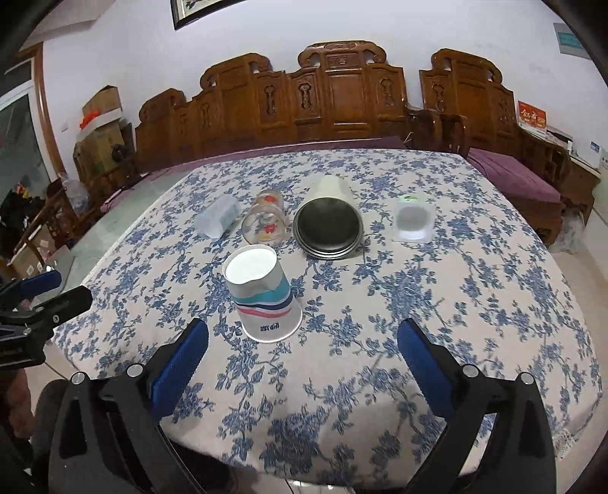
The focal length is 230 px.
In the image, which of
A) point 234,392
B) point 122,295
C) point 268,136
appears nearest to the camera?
point 234,392

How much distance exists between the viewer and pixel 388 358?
204mm

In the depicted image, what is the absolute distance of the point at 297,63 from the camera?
1.087 metres

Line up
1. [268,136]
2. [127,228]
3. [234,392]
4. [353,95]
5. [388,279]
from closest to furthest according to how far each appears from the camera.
1. [234,392]
2. [388,279]
3. [127,228]
4. [353,95]
5. [268,136]

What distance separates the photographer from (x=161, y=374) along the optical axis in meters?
0.066

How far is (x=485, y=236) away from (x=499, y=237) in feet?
0.116

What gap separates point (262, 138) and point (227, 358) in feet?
4.721

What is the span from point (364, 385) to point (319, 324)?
0.280 feet

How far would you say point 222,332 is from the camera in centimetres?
25.4

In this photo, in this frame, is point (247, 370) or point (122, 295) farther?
point (122, 295)

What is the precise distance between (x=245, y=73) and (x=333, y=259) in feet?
4.965

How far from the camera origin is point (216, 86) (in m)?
1.219

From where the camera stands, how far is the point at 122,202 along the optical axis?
80.1cm

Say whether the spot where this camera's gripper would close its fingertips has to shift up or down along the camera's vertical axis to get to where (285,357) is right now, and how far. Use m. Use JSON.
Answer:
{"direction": "down", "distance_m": 0.067}

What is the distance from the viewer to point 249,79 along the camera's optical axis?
1.170m

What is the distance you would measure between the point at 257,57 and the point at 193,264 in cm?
147.0

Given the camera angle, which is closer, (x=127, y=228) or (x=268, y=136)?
(x=127, y=228)

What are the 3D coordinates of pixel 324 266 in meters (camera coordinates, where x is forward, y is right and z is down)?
(0.317, 0.030, 0.013)

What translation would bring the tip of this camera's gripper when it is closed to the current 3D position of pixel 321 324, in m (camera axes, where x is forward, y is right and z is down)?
(0.119, 0.020, 0.038)

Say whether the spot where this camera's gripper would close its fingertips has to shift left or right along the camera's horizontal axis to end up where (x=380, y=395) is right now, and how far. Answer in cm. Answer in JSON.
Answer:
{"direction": "right", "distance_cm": 7.0}

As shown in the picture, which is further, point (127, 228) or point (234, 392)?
point (127, 228)

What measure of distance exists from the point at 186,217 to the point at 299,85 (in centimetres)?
117.6

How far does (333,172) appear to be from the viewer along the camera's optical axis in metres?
0.565

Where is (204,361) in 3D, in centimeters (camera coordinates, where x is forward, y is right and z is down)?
(22.6, -11.0, 11.7)

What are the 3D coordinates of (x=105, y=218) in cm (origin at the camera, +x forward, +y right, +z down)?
(69.8, -80.8, -15.5)

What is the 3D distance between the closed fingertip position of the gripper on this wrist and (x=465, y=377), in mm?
90

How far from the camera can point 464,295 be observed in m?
0.238
